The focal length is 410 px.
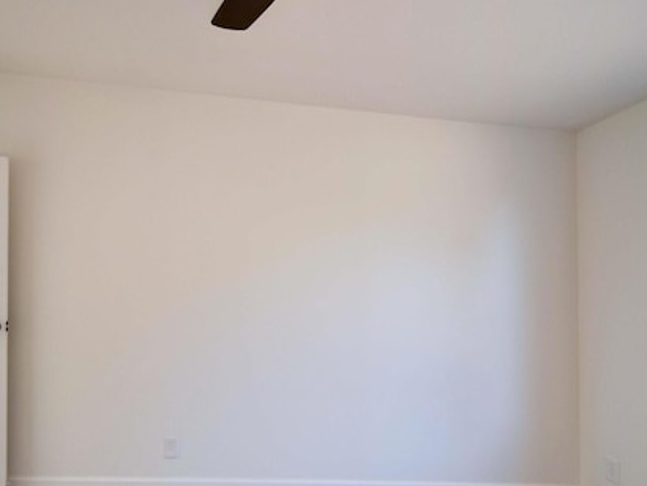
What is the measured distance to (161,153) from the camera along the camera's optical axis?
2.39m

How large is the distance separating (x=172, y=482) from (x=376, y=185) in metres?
2.18

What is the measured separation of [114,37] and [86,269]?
1.25 meters

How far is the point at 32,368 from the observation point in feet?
6.93

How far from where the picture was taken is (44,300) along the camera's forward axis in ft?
7.10

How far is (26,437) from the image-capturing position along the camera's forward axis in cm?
207

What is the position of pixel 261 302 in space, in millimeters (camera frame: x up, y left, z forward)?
(-368, 396, 2452)

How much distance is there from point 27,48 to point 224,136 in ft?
3.62

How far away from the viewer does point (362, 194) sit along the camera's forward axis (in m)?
2.65

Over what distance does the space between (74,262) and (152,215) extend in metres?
0.54

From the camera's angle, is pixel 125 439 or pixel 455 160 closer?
pixel 125 439

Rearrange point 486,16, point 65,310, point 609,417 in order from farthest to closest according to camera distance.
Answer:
point 609,417
point 65,310
point 486,16

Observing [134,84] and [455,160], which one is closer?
[134,84]

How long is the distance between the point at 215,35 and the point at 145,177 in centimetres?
92

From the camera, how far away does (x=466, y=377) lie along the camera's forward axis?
2.66 metres

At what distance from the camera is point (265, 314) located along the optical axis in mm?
2452

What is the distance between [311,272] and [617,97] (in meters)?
1.81

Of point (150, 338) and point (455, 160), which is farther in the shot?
point (455, 160)

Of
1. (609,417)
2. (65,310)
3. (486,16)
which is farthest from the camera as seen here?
(609,417)

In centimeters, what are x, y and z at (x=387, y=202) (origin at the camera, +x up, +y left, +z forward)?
(23, -36, 268)

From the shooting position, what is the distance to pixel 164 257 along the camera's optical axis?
234cm

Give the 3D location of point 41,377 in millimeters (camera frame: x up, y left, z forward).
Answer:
(-797, 1666, 2118)

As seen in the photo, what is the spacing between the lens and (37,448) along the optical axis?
2073 millimetres
